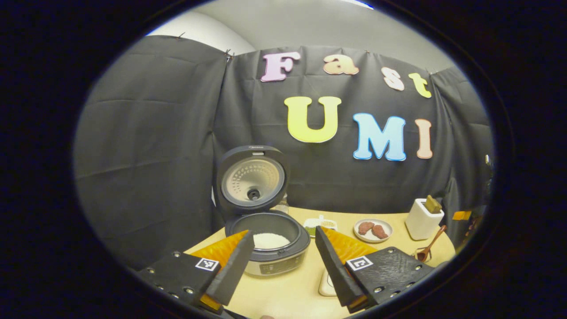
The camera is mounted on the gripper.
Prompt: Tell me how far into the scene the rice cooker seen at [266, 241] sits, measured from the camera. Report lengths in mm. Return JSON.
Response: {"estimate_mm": 427}

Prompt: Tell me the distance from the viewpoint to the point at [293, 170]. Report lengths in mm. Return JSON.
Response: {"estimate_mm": 900}

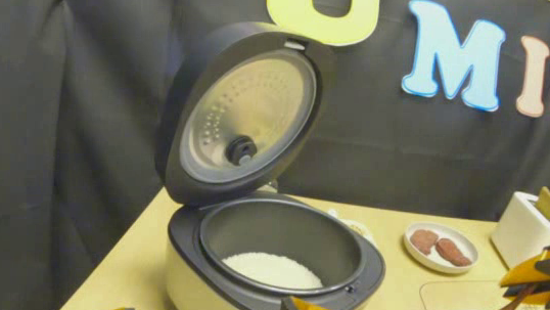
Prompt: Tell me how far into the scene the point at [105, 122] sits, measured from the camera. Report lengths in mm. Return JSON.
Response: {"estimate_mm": 865}

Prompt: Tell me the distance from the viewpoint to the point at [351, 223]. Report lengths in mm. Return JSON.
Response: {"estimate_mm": 782}

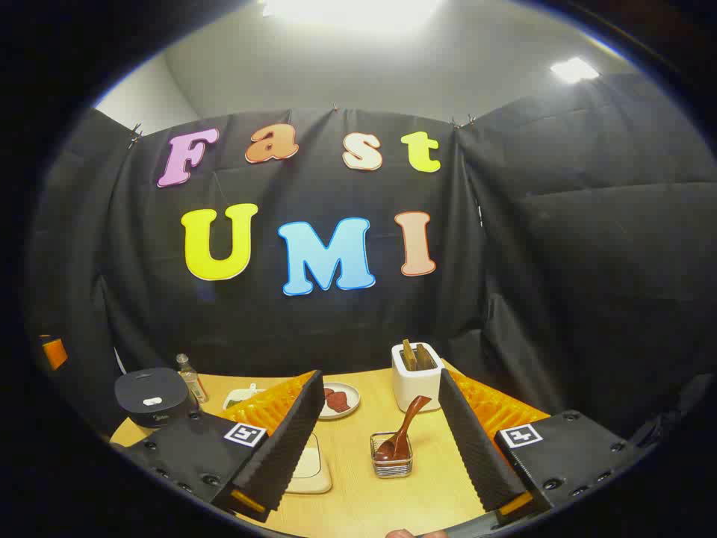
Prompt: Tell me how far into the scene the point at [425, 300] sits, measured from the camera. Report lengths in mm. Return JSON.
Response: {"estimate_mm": 1010}

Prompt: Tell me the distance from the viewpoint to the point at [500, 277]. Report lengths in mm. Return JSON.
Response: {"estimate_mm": 941}

